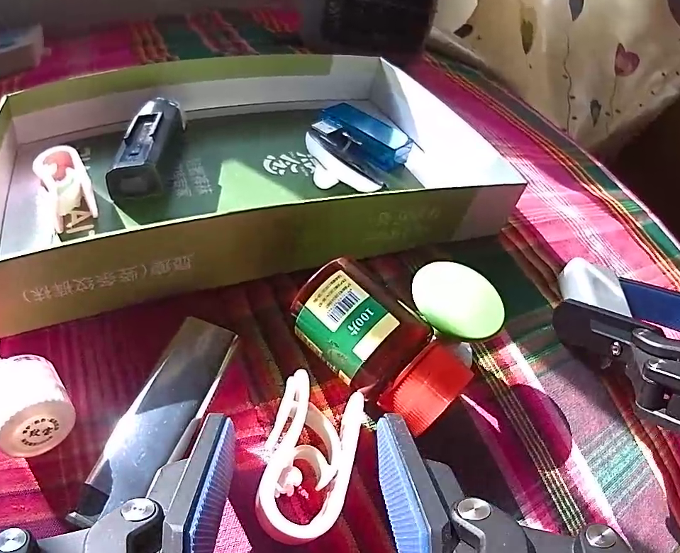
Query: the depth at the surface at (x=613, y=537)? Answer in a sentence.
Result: From where the picture was taken, the surface at (x=613, y=537) is about 2.4in away.
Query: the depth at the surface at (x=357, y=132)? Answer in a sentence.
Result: From where the picture was taken, the surface at (x=357, y=132) is about 9.1in away.
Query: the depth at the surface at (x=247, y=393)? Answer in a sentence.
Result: From where the picture was taken, the surface at (x=247, y=393) is about 5.2in away.
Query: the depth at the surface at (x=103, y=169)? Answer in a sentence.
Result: From where the picture was taken, the surface at (x=103, y=169) is about 7.5in away.
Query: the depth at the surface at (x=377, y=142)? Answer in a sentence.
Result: From where the picture was taken, the surface at (x=377, y=142) is about 8.9in away.
